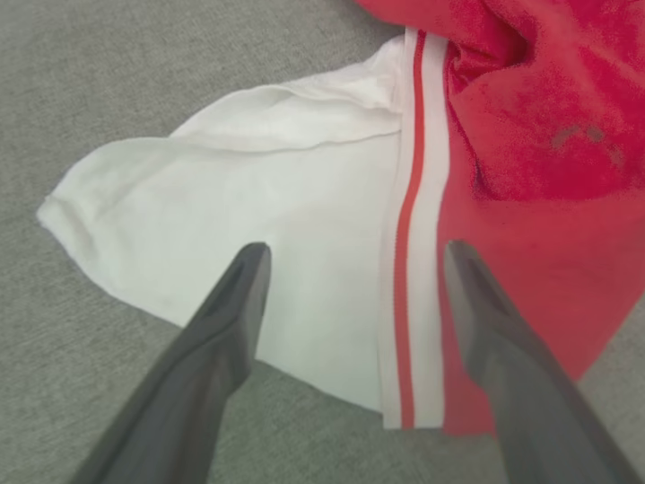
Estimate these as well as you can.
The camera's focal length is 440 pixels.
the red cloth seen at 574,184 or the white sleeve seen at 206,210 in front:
The red cloth.
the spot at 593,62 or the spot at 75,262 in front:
The spot at 593,62.
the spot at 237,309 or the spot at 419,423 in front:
The spot at 237,309.
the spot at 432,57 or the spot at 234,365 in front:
The spot at 234,365.
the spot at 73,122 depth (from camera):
18 cm.
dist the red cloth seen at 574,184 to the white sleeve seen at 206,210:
12 cm.
